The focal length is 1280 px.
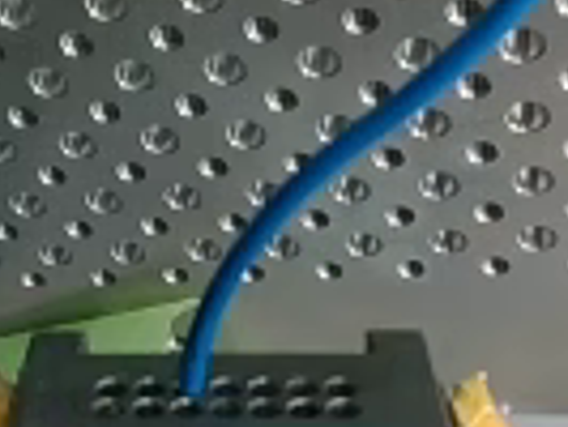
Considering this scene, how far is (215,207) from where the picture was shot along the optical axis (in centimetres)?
30.8

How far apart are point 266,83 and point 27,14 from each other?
2.05 inches

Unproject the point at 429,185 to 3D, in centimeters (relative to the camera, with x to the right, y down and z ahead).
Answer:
(3.3, -0.6, 29.8)

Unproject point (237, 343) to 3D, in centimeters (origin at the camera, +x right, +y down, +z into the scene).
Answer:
(-1.3, 3.6, 35.4)

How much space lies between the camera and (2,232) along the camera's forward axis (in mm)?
328

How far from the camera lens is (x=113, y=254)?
32.9cm

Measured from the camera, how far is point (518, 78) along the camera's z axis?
10.47 inches

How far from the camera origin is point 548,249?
30.7 centimetres

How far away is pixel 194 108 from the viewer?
0.938 feet

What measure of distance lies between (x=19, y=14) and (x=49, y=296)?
0.336 feet

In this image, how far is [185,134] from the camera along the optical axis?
290 millimetres

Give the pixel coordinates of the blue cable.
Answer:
[488,27]

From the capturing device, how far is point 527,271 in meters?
0.32
